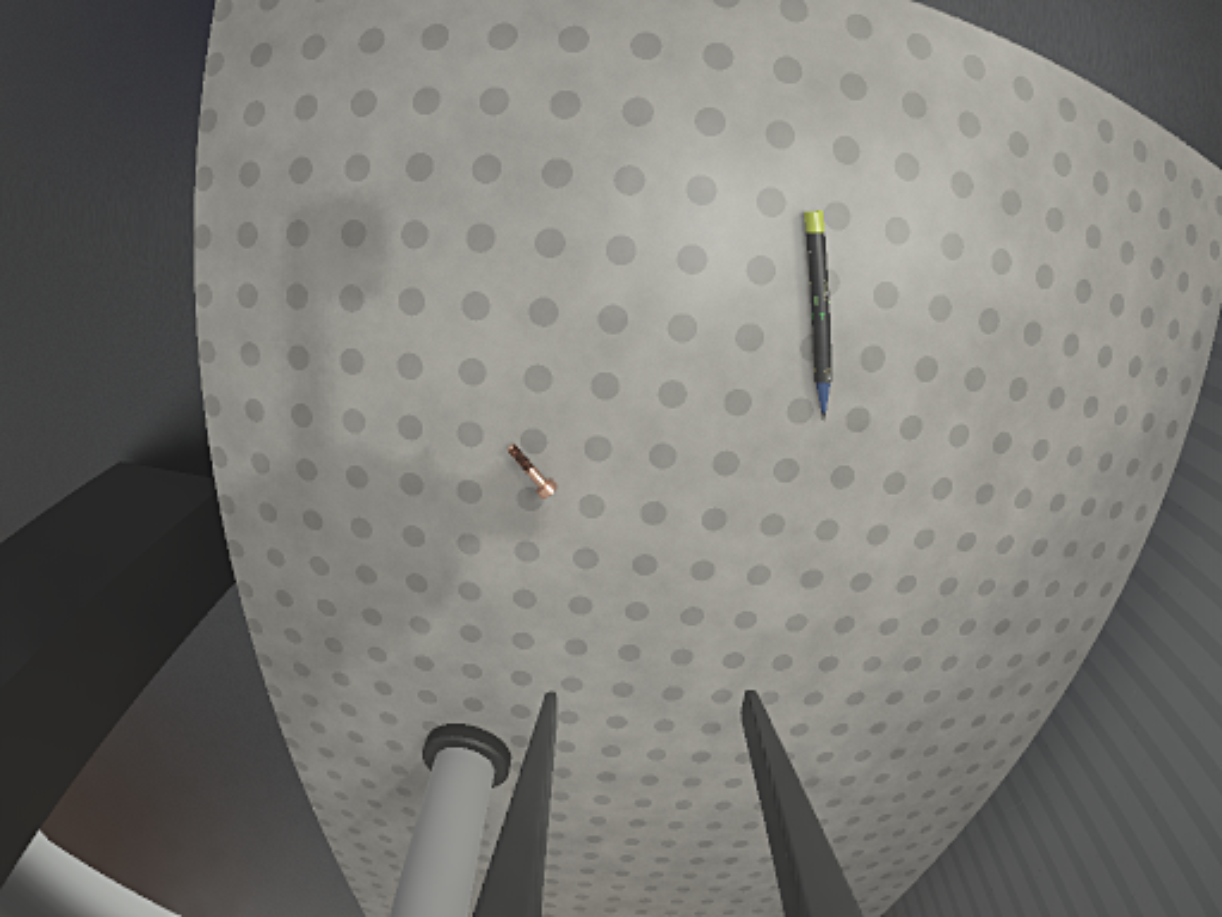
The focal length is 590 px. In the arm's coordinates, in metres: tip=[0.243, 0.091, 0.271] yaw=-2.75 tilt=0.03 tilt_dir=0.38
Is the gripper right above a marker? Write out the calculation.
Marker: at (819, 304)
Where the gripper would land: (634, 362)
Error right in the image ≈ 0.118 m
Error up in the image ≈ 0.047 m
Image right, in the arm's axes = (cos(yaw), sin(yaw)) = (cos(-2.75), sin(-2.75)) = (-0.924, -0.382)
Image up, in the arm's axes = (-sin(yaw), cos(yaw)) = (0.382, -0.924)
Move = error right × image right + error up × image up = 0.118 × (-0.924, -0.382) + 0.047 × (0.382, -0.924) = (-0.091, -0.089) m
New position = tip + move = (0.243, 0.091) + (-0.091, -0.089) = (0.152, 0.002) m
Length of the move = √((-0.091)² + (-0.089)²) = 0.127 m
Lined up (within 0.02 m)? 0.127 ≥ 0.02, so no
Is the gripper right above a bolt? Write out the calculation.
Bolt: at (533, 474)
Where the gripper would land: (634, 362)
Error right in the image ≈ -0.068 m
Error up in the image ≈ -0.077 m
Image right, in the arm's axes = (cos(yaw), sin(yaw)) = (cos(-2.75), sin(-2.75)) = (-0.924, -0.382)
Image up, in the arm's axes = (-sin(yaw), cos(yaw)) = (0.382, -0.924)
Move = error right × image right + error up × image up = -0.068 × (-0.924, -0.382) + (-0.077) × (0.382, -0.924) = (0.033, 0.097) m
New position = tip + move = (0.243, 0.091) + (0.033, 0.097) = (0.276, 0.188) m
Length of the move = √(0.033² + 0.097²) = 0.102 m
Lined up (within 0.02 m)? 0.102 ≥ 0.02, so no
